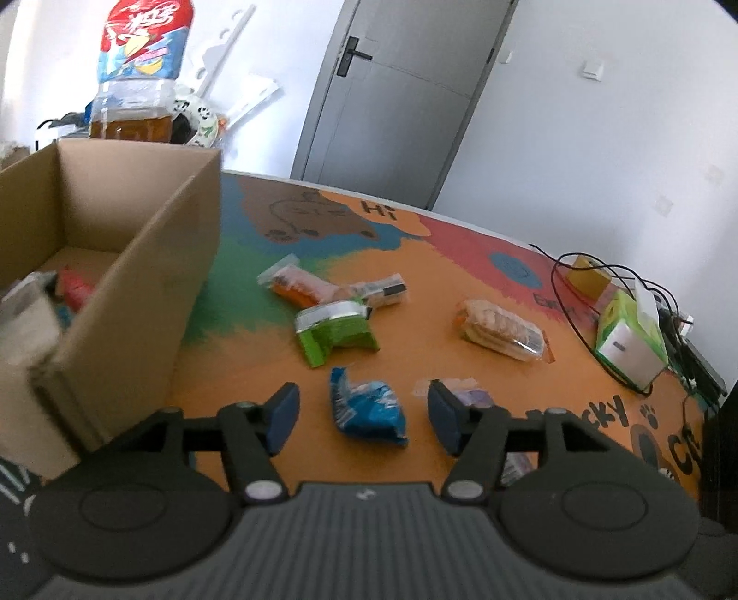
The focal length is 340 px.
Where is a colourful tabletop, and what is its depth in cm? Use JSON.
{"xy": [461, 258], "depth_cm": 44.6}
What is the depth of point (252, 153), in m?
1.696
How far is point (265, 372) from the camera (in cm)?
20.8
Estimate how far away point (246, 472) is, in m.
0.065
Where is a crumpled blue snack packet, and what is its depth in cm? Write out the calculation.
Pixel: (369, 411)
Edge pixels: (331, 401), (403, 410)
Size in the image = sqrt((403 - 331)^2 + (410 - 401)^2) = 73 px
True size ≈ 4.1 cm
Distance = focal length * true size / size in the image = 340 * 4.1 / 73 = 19.1 cm
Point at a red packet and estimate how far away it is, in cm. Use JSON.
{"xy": [76, 288], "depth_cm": 12.4}
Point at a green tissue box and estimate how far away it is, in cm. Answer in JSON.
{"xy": [629, 341], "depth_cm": 32.9}
